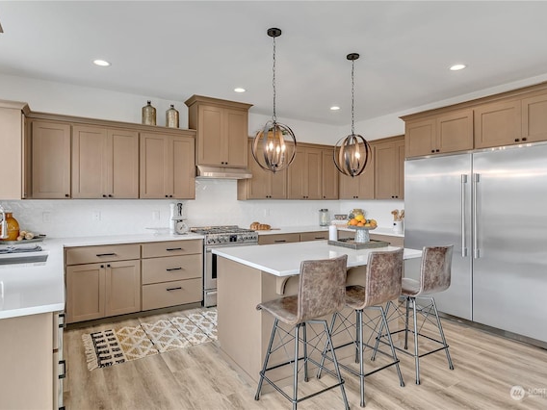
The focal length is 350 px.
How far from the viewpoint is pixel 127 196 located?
418cm

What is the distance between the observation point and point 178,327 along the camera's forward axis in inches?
145

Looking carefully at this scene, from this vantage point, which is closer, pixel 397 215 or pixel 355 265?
pixel 355 265

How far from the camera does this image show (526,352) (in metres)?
3.12

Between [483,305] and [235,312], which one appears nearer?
[235,312]

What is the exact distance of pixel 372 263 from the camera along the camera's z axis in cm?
229

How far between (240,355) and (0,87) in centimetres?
379

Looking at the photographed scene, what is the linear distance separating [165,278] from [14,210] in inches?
70.9

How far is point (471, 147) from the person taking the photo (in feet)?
12.2

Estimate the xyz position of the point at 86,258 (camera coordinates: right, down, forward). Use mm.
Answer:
(-1994, 569, 3676)

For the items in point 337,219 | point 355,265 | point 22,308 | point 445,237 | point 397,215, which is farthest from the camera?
point 337,219

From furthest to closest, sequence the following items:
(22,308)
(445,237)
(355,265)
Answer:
(445,237) → (355,265) → (22,308)

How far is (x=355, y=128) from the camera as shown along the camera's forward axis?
236 inches

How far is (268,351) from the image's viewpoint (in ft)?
7.77

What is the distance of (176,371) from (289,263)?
1318 millimetres

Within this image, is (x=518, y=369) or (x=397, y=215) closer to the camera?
(x=518, y=369)

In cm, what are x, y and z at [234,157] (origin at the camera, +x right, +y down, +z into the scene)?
(-55, -67, 486)

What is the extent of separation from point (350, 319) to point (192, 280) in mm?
2156

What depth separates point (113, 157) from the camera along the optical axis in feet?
13.4

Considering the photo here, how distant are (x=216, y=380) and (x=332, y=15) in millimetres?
2854

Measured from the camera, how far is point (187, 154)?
4.56 meters

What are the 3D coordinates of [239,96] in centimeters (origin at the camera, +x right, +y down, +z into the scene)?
(-45, -142, 453)

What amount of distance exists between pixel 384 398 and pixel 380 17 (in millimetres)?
2725
